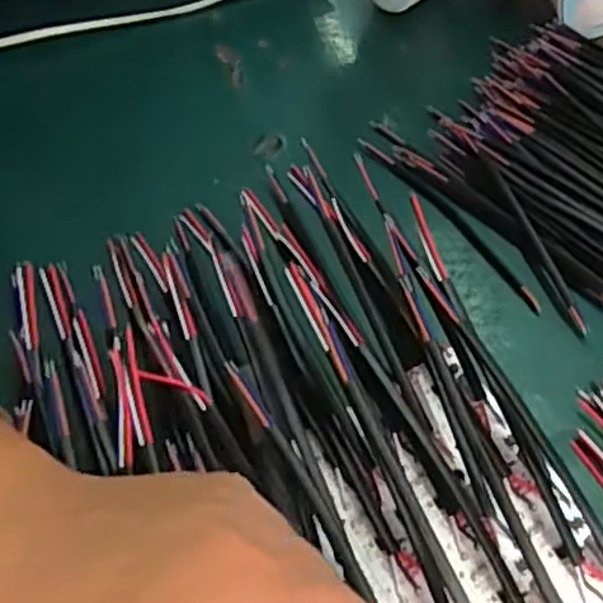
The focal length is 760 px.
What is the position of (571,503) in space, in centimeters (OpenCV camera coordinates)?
(10.3, 7.6, 28.6)

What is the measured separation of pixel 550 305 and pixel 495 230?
1.96 inches

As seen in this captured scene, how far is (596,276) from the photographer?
1.104 ft

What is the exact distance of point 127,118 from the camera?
485mm

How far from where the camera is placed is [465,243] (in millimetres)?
369

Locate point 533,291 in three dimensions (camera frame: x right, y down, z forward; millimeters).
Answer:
(108, -5, 343)

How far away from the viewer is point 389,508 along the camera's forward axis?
29.9cm

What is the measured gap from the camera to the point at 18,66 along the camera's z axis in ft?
1.694

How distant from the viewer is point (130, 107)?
1.605ft

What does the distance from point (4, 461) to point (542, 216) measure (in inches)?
9.56

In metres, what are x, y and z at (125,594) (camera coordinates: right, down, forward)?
(-0.038, 0.067, 0.207)

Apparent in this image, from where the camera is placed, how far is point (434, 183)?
0.391 m

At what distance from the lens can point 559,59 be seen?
16.44 inches

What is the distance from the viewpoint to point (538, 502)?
0.290 meters
